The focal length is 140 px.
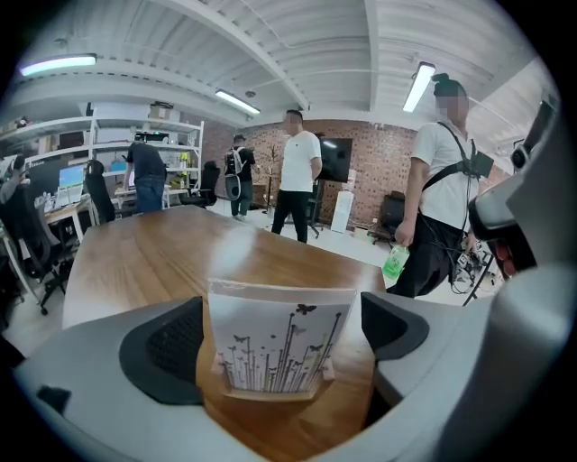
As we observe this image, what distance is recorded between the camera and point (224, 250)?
0.349 m

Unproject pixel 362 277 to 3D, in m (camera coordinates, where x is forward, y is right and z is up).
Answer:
(0.308, 0.195, -0.126)

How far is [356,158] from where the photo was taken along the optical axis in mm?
2578

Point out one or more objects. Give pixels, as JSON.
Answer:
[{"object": "card", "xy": [280, 337]}]

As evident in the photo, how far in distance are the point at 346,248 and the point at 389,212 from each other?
121.9 centimetres

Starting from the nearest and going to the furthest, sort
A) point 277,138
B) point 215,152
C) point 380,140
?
1. point 380,140
2. point 277,138
3. point 215,152

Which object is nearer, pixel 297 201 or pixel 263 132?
pixel 297 201

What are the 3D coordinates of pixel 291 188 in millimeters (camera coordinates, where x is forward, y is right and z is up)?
(1374, 60, 411)

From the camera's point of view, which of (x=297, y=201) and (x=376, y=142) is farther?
(x=376, y=142)

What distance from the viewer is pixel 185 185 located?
2333mm

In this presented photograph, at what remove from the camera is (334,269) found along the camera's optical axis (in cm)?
33.3

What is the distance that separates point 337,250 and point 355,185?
162.3cm

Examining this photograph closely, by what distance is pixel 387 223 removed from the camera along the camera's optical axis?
2.259 m

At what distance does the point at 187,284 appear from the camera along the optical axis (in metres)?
0.217

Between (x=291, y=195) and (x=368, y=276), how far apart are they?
120.5 centimetres

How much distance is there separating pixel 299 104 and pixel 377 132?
1.849 metres

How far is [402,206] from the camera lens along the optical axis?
2213mm

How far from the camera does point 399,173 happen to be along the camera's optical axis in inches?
88.27
